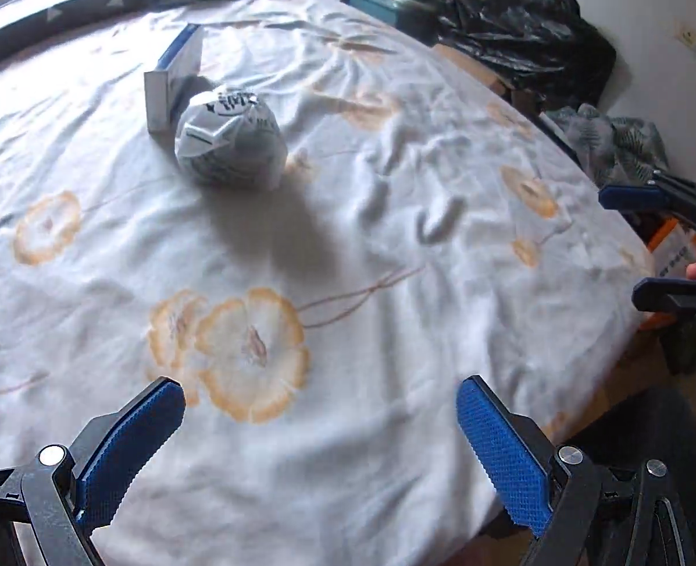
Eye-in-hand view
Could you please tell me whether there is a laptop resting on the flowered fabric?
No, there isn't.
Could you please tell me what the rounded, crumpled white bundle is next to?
It is next to a small blue-and-white box.
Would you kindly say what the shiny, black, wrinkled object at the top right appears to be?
A black plastic bag.
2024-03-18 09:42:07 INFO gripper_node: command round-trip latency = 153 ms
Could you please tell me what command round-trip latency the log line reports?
The log line reports a command round-trip latency of 153 ms.
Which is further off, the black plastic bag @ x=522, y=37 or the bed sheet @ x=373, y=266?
The black plastic bag
